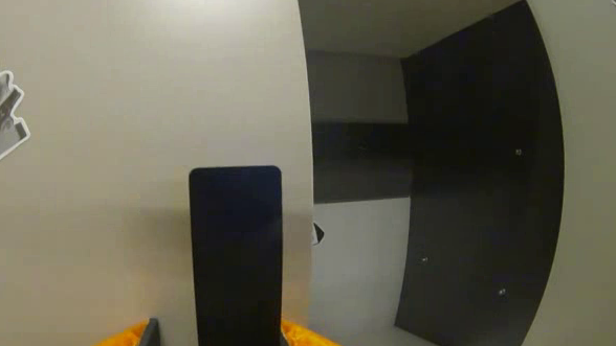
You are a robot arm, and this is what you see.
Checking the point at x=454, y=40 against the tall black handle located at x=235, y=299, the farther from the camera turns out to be the point at x=454, y=40.
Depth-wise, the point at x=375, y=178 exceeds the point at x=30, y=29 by 0.373 m.
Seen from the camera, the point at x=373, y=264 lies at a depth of 0.488 m.
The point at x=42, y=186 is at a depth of 0.112 m.
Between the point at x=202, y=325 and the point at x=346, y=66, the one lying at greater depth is the point at x=346, y=66.
